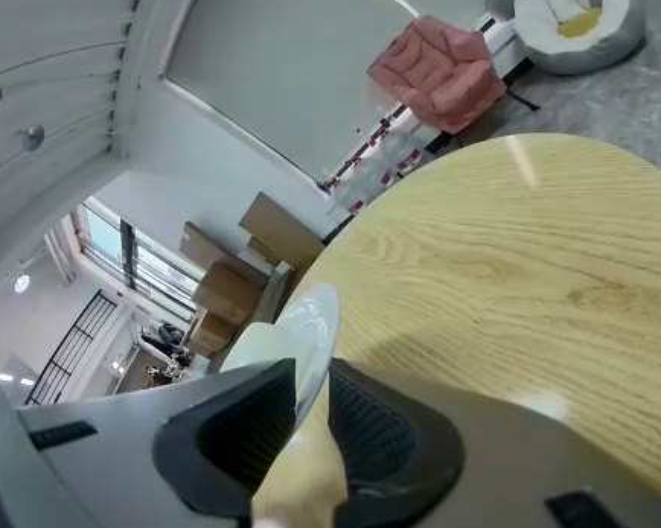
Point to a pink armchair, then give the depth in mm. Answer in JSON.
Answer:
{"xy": [442, 75], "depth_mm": 1156}

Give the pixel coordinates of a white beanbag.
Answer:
[573,6]

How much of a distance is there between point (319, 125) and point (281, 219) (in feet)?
3.42

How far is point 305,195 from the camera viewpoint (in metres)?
2.21

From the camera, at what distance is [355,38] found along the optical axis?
50.34 inches

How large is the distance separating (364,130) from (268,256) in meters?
1.82

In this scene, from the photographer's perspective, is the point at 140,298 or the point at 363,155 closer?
the point at 363,155

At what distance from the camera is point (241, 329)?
2672 mm

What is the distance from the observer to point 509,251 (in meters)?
0.16

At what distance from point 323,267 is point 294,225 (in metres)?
2.06

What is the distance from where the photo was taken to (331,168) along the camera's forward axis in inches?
82.17

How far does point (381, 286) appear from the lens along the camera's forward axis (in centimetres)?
26.9

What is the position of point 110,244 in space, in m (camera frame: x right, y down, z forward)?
(-5.112, -0.403, 4.035)

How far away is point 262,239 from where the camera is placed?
263.5 cm

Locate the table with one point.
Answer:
(555,264)

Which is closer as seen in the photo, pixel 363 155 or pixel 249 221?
pixel 363 155

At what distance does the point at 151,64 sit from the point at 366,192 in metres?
2.39

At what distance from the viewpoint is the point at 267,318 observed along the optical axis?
2307mm

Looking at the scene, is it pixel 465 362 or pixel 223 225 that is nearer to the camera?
pixel 465 362

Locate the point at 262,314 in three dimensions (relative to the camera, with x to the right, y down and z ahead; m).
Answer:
(-0.729, 0.551, 2.410)
